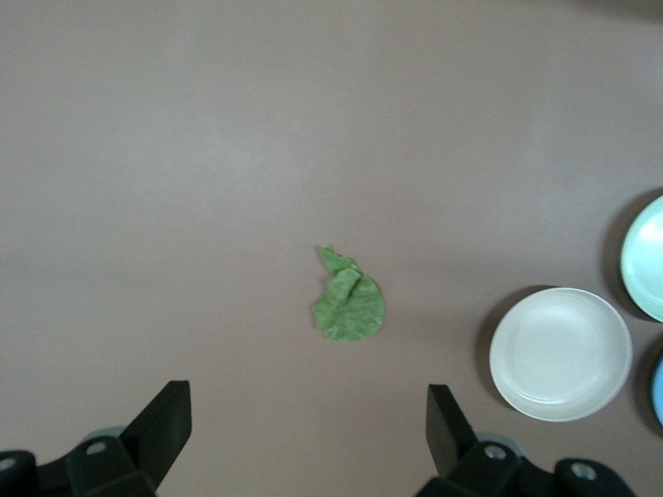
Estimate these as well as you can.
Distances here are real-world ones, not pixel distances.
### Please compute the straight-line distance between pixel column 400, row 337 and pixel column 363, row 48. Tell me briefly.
Best guess: 41.9 cm.

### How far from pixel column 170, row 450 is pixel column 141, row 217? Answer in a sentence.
My estimate is 52.9 cm.

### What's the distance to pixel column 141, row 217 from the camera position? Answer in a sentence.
I'd estimate 59.3 cm.

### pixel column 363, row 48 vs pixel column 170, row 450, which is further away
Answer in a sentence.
It would be pixel column 363, row 48.

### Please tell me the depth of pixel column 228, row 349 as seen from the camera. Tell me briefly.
61.1 cm from the camera.

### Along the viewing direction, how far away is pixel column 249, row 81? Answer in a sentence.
Pixel column 249, row 81 sits about 56.7 cm away.

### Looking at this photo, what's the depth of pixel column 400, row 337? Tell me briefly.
60.1 cm or so.

